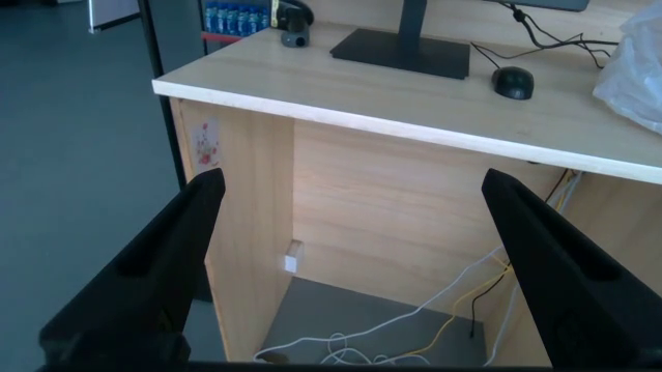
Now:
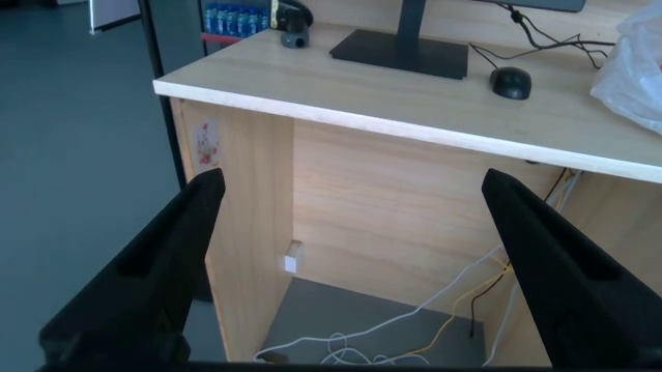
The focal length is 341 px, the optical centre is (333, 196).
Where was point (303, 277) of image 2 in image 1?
[303, 276]
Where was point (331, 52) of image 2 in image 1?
[331, 51]
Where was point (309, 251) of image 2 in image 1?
[309, 250]
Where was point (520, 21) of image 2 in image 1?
[523, 20]
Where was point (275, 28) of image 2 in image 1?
[275, 27]
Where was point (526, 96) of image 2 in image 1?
[529, 97]
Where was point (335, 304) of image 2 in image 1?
[335, 303]
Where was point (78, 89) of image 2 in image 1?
[78, 88]
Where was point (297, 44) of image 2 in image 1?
[298, 43]
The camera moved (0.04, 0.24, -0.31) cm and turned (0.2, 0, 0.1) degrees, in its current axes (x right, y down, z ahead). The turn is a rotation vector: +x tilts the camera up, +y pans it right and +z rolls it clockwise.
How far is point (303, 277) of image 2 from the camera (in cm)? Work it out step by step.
Match in image 1: (303, 276)
Lens distortion: small
Without the rotation = (303, 276) rotated by (-0.2, 0, -0.1) degrees = (303, 277)
Parallax in x = 303 - 303 = 0 px, too small to triangulate
Estimated depth ≈ 129.3 cm
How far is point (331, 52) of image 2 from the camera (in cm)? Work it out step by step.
Match in image 1: (331, 51)
Lens distortion: small
Without the rotation = (331, 51) rotated by (-0.2, 0, -0.1) degrees = (331, 52)
Parallax in x = 331 - 331 = 0 px, too small to triangulate
Estimated depth ≈ 56.3 cm
